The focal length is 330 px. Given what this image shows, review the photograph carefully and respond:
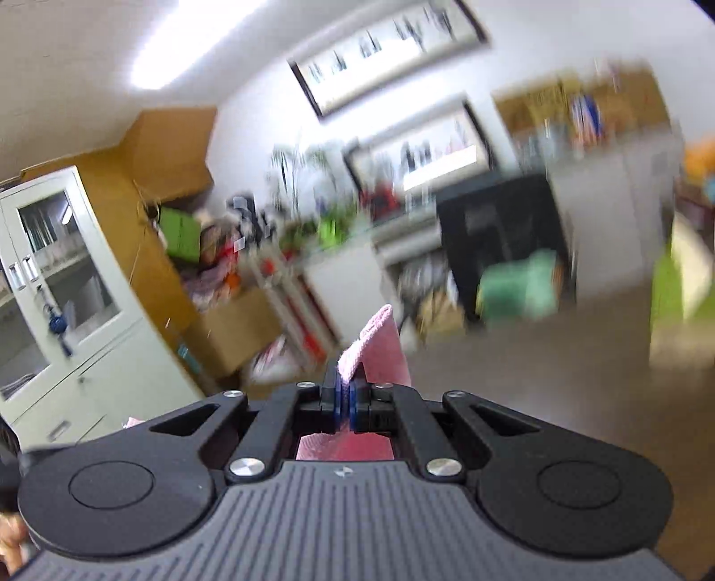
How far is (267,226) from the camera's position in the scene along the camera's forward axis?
1.541 metres

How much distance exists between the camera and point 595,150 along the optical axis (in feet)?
3.394

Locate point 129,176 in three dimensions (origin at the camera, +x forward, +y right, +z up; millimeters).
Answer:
(1683, -1402, 734)

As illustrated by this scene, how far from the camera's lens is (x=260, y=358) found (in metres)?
1.788

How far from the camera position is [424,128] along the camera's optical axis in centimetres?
175.3

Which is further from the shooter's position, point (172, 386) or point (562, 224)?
point (172, 386)

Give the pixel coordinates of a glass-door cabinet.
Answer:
[58, 286]

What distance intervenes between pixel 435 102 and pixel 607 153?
102.5 cm

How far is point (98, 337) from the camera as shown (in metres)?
1.003

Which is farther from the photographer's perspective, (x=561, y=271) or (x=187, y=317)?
(x=187, y=317)

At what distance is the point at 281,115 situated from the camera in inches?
78.18

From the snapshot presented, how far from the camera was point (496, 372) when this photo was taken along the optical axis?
403 millimetres

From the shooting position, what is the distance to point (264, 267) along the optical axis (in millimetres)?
1856

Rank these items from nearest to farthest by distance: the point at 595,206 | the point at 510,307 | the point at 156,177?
the point at 510,307 < the point at 595,206 < the point at 156,177

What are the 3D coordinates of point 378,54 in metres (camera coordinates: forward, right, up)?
(1.621, 0.170, 1.421)

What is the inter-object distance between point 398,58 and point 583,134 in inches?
44.24

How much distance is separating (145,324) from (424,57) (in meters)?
2.004

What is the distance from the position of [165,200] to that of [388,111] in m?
1.551
